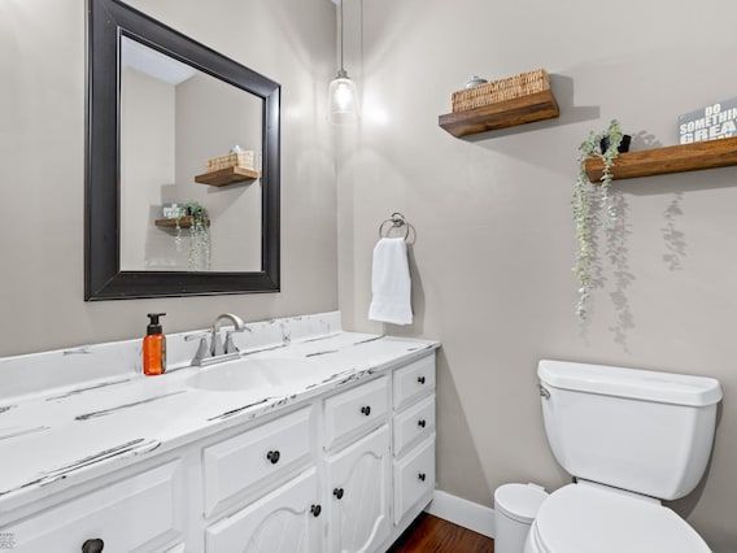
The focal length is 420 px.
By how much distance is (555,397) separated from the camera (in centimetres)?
141

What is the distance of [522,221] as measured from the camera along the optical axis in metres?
1.68

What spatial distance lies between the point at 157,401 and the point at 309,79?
5.45ft

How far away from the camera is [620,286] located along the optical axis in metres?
1.50

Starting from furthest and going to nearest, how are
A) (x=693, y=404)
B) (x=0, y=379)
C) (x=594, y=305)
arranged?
(x=594, y=305) > (x=693, y=404) > (x=0, y=379)

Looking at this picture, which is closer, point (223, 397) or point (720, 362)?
point (223, 397)

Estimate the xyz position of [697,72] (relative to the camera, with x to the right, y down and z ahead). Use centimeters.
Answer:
(105, -66, 138)

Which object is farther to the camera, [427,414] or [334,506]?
[427,414]

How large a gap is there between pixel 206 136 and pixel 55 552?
1.32m

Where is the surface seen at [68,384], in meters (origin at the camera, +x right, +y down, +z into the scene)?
(-0.84, 0.30, 1.13)

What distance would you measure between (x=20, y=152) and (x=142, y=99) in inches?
16.4

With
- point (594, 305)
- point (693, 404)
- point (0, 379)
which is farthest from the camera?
point (594, 305)

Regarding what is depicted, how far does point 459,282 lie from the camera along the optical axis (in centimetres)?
182

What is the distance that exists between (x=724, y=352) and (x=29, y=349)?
6.68ft

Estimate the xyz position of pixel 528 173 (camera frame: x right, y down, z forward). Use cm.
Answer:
(63, -41, 167)

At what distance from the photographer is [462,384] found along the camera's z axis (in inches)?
71.6

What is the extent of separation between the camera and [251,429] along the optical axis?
3.22 feet

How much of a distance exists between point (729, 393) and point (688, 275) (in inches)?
15.0

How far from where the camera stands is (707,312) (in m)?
1.37

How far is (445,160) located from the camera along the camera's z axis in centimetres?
186

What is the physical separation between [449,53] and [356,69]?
528mm

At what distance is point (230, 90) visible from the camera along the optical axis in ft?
5.42

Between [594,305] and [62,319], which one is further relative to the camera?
[594,305]
